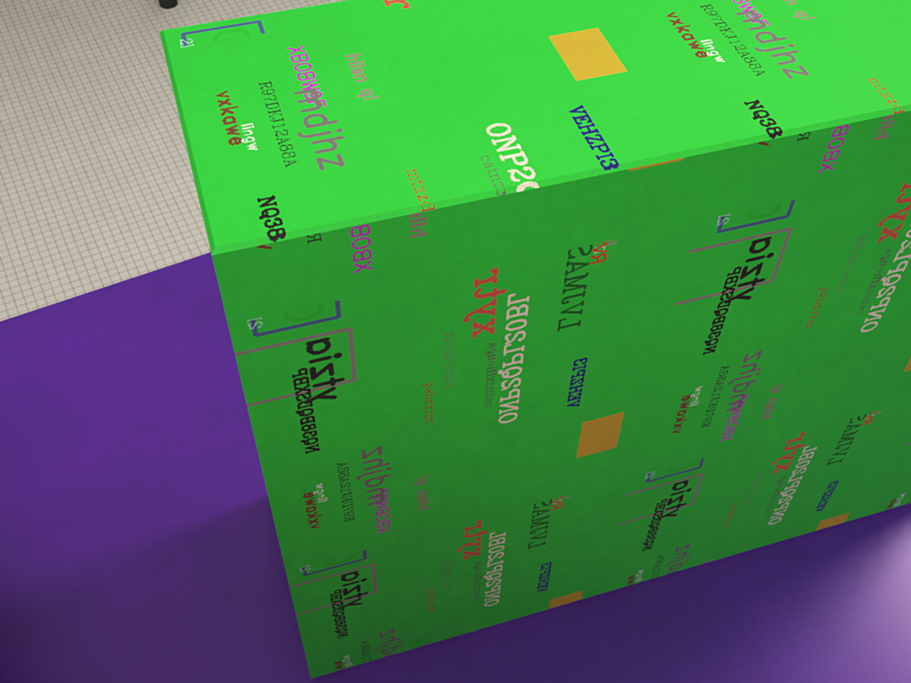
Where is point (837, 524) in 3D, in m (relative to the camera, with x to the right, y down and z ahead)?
(0.116, 0.055, 0.320)

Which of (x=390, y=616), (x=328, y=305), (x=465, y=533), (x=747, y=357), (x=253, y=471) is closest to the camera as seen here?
(x=328, y=305)

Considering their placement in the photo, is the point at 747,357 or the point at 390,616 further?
the point at 390,616

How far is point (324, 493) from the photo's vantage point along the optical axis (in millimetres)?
220

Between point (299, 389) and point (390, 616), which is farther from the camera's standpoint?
point (390, 616)

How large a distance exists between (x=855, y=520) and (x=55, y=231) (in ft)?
3.832

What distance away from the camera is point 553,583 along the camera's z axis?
0.289 metres

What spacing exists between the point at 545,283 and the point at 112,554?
18.4 cm

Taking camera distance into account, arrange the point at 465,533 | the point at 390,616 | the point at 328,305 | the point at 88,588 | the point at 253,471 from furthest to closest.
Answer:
1. the point at 253,471
2. the point at 88,588
3. the point at 390,616
4. the point at 465,533
5. the point at 328,305

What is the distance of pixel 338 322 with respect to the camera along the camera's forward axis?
0.182 meters

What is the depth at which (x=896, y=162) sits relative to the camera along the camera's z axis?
196 millimetres

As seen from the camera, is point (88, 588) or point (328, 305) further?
point (88, 588)

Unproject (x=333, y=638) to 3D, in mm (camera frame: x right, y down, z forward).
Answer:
(-32, 77, 273)

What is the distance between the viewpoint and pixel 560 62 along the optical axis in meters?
0.192

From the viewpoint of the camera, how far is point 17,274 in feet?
4.103

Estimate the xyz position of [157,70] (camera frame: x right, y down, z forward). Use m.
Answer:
(-0.425, -0.386, 1.506)

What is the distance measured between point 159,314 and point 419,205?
22.7 centimetres

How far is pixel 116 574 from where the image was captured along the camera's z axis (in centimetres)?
30.8

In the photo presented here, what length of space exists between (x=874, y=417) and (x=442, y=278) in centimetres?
14.6

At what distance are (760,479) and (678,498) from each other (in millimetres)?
24

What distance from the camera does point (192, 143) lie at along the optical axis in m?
0.176

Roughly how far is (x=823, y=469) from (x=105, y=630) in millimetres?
204

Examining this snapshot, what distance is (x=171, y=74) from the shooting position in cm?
18.9
